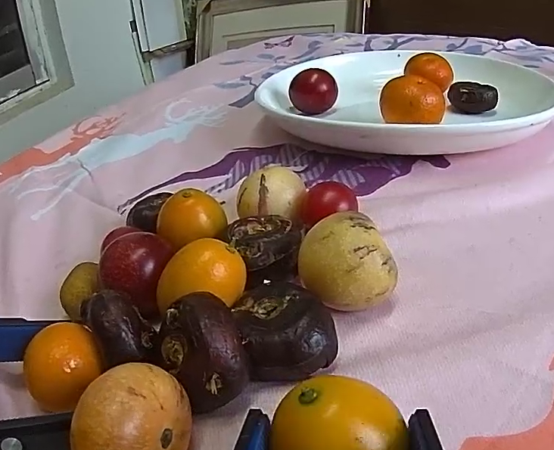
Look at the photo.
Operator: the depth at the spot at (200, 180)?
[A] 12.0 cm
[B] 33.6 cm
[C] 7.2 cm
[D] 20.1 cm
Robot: [B] 33.6 cm
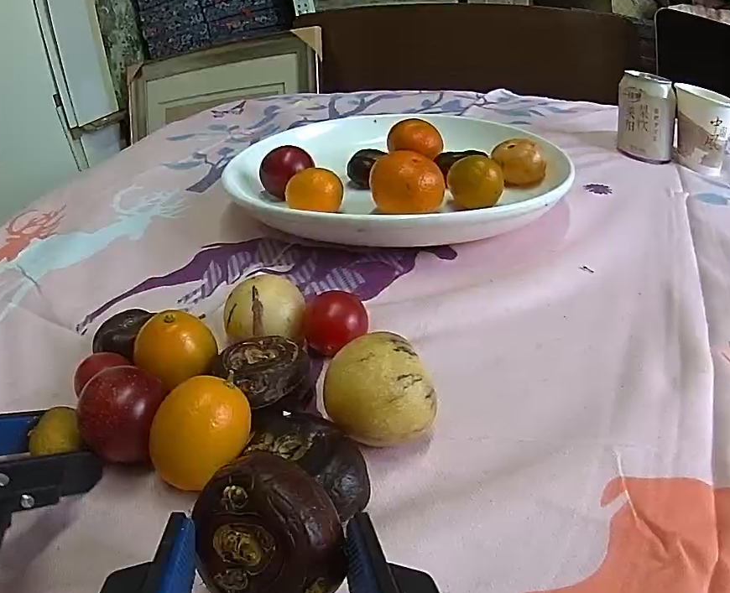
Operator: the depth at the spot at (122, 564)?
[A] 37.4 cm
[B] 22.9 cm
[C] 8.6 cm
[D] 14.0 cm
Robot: [D] 14.0 cm
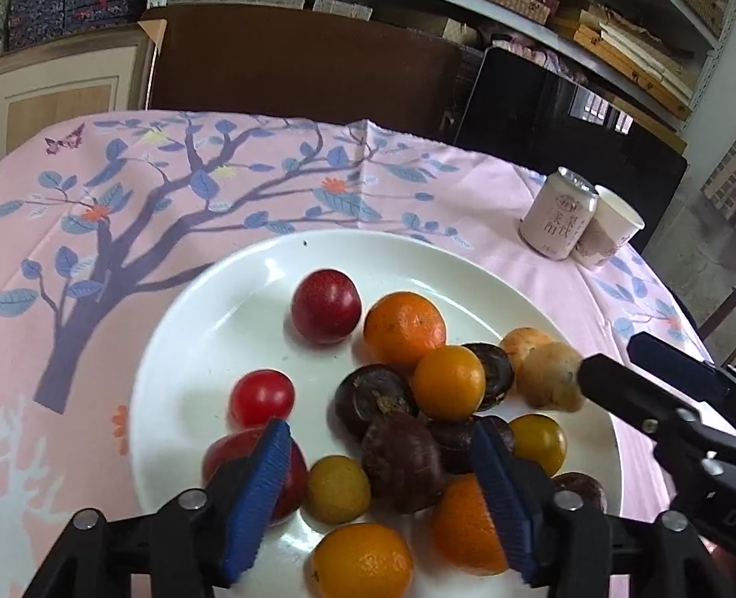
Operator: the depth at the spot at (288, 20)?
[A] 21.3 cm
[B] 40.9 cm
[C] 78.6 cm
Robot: [C] 78.6 cm
